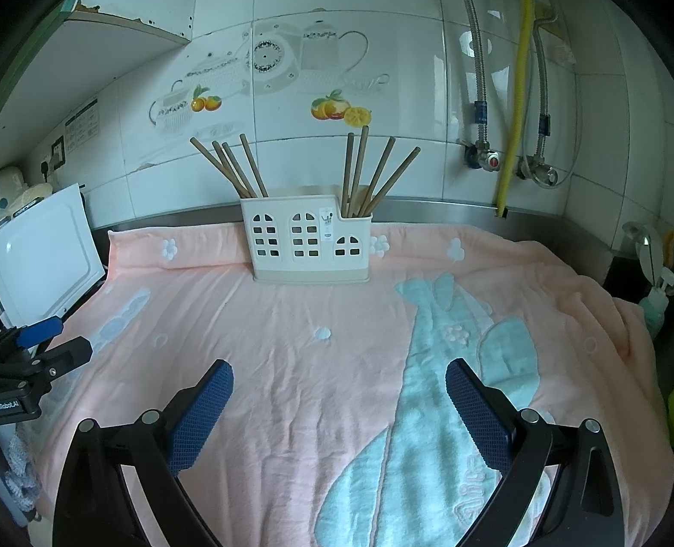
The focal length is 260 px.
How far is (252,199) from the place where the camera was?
0.359 meters

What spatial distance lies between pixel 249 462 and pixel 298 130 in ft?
1.524

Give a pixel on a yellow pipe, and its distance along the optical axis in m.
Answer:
(517,103), 0.306 m

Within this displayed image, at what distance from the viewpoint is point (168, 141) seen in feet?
1.302

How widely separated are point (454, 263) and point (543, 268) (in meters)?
0.184

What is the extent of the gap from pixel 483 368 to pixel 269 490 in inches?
10.03

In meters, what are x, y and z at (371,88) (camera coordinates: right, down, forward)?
(0.056, -0.309, 0.358)

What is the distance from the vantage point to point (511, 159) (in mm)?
378

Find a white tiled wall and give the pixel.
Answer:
[424,125]

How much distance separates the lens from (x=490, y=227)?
44.0 cm

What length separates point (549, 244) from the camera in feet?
1.445

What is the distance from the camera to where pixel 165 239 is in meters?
0.463

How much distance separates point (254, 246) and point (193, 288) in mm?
140

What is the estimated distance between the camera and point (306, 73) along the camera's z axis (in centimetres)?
34.6

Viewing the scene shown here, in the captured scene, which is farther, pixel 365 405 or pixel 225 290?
pixel 225 290

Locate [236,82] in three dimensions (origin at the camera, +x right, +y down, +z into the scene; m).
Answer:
(-0.174, -0.337, 0.350)

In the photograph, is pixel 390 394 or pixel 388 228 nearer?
pixel 390 394

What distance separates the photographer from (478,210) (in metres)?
0.430

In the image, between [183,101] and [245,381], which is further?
[183,101]

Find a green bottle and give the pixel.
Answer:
[654,305]
